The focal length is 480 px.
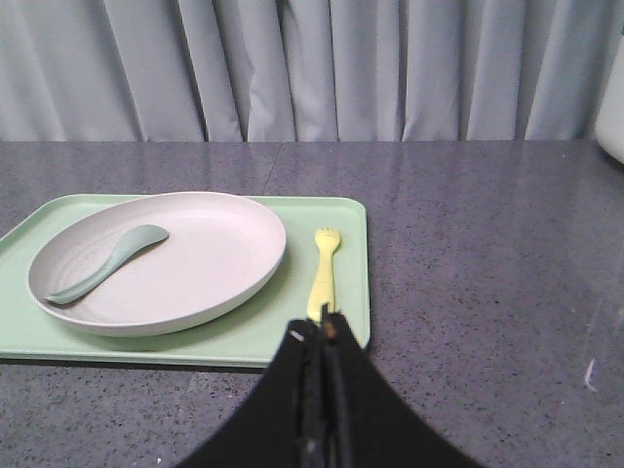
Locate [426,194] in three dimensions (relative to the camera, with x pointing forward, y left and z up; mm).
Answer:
(598, -146, 35)

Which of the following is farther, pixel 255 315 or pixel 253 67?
pixel 253 67

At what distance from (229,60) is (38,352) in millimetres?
530

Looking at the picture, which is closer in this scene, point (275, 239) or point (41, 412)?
point (41, 412)

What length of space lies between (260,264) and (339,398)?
1.271 feet

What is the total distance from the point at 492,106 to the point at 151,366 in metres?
0.619

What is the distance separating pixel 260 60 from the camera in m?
0.730

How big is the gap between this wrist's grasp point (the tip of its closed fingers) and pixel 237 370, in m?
0.251

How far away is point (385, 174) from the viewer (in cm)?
65.8

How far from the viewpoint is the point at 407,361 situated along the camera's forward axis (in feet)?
1.154

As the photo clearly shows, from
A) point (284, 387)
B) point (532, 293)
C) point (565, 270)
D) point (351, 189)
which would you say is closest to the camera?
point (284, 387)

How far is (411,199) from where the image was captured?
1.920 feet

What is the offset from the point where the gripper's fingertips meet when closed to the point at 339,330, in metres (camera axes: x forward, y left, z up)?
(-0.013, -0.004, 0.009)

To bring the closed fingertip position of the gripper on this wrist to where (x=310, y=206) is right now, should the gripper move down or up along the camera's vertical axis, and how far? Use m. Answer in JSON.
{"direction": "up", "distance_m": 0.052}

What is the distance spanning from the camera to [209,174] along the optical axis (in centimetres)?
67.5

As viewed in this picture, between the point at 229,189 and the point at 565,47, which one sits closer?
the point at 229,189

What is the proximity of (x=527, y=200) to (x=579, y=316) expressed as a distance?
0.215 m

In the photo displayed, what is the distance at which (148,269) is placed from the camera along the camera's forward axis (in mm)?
464

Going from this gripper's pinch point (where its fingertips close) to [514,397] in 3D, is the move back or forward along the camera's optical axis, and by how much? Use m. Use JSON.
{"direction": "forward", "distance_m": 0.204}

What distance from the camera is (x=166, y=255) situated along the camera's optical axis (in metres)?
0.484

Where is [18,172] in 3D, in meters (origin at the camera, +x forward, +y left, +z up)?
(0.701, 0.421, 0.073)

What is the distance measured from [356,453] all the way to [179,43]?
2.504ft

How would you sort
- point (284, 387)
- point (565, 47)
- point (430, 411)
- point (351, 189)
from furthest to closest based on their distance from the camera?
point (565, 47)
point (351, 189)
point (430, 411)
point (284, 387)

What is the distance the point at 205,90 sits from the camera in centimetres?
75.8

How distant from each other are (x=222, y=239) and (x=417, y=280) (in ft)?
0.680

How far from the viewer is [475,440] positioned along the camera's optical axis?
0.963ft

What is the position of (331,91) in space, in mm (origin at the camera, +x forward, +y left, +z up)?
(748, -34, 205)
